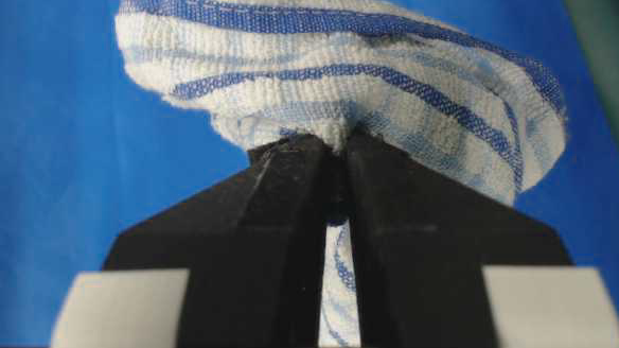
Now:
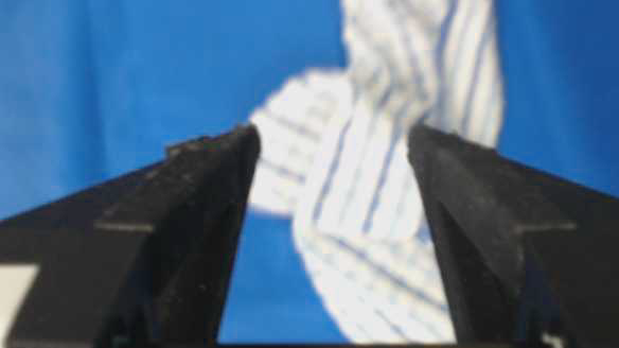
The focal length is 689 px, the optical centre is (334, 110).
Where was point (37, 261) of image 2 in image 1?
on the gripper
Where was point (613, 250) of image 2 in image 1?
on the gripper
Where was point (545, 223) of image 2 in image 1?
on the gripper
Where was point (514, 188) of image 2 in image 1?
on the gripper
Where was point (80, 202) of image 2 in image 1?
on the gripper
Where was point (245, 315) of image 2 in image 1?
out of view
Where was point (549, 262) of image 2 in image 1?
on the gripper
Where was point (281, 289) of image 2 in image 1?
out of view
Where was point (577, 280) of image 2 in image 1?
on the gripper
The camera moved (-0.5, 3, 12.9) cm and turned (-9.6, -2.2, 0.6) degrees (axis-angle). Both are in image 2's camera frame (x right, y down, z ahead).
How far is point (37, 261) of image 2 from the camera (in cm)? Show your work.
Same point in image 1: it moves with the camera, so can't triangulate
Depth by eye: about 7.6 cm
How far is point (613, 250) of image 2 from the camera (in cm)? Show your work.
Same point in image 1: it moves with the camera, so can't triangulate
Depth by eye: about 7.9 cm
